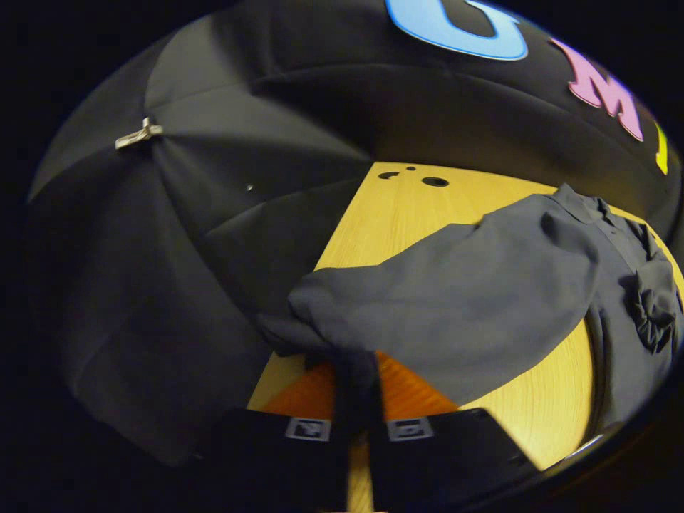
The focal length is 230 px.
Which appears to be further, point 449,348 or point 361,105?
point 361,105

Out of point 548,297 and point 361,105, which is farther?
point 361,105

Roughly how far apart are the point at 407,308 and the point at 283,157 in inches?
16.84

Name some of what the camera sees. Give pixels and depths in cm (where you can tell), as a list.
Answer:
- collar (576, 203)
- wooden table (403, 214): 30.6 cm

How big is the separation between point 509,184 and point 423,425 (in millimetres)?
522

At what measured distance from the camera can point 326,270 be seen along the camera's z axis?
21.6cm

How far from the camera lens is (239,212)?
457 mm

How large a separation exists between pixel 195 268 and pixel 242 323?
19.0 centimetres

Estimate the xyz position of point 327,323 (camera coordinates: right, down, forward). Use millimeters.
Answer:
(-11, 56, 162)

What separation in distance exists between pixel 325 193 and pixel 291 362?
0.441 metres

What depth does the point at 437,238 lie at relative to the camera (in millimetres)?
240

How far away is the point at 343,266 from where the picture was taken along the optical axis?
237mm

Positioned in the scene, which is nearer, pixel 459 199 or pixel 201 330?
pixel 459 199

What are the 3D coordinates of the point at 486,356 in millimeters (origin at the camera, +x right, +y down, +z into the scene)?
(102, 81, 124)

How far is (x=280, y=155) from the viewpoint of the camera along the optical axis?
0.429m

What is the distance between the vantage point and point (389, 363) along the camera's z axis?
0.120 m

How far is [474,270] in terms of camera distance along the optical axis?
19.7cm

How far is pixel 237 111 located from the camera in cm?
33.7
